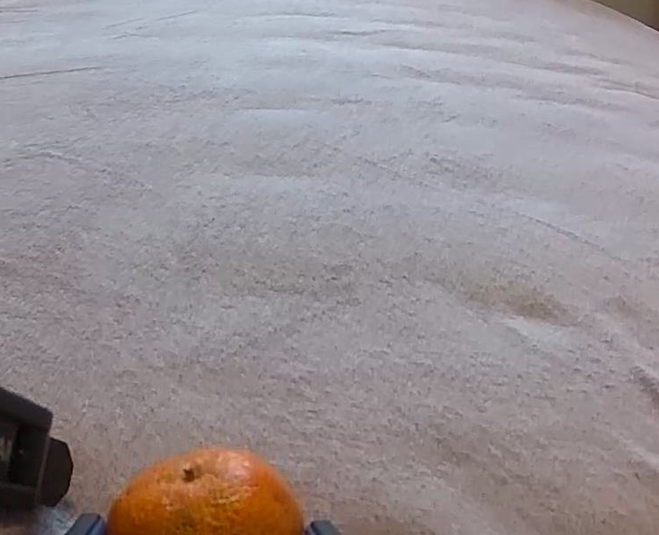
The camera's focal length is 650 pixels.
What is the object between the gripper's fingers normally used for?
Eating.
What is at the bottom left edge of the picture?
It is a black, blocky object with an angled end, only partly in view.
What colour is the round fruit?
Bright orange.
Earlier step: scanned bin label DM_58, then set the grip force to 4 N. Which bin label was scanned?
The scanned bin label was DM_58.
How far back from the lens is the point at (555, 194)? Measure in cm. A rough figure will do.
38 cm.
